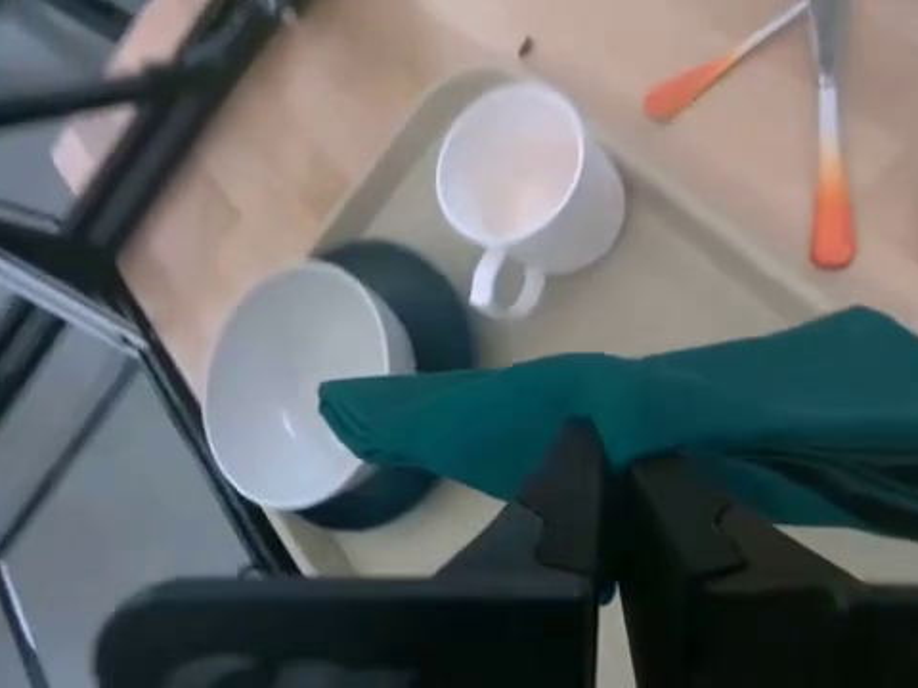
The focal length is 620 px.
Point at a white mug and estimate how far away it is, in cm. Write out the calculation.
Position in the image: (528, 178)
Endpoints: (460, 115), (569, 272)
Span in the image = √((569 − 460)² + (272 − 115)²) = 191 px
Actual span ≈ 10.7 cm
Distance from the camera = focal length × actual span ÷ span in the image = 620 × 10.7 ÷ 191 = 34.7 cm
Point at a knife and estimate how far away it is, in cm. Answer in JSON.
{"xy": [834, 241], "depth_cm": 33.0}
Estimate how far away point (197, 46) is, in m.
0.569
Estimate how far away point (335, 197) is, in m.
0.496
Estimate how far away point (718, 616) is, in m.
0.051
